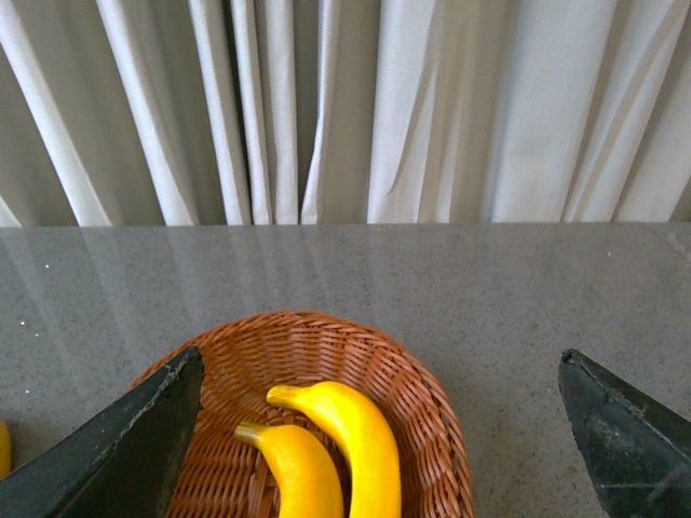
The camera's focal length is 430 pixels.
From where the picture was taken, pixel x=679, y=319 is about 0.459 meters away.
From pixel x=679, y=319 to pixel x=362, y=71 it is 0.462 meters.
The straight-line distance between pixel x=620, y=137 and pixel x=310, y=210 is 0.428 meters.
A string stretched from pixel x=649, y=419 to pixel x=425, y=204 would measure 0.573 meters.
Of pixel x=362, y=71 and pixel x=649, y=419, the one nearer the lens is pixel x=649, y=419.
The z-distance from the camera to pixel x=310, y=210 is 0.644 meters.
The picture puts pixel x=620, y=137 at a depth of 0.554 meters.
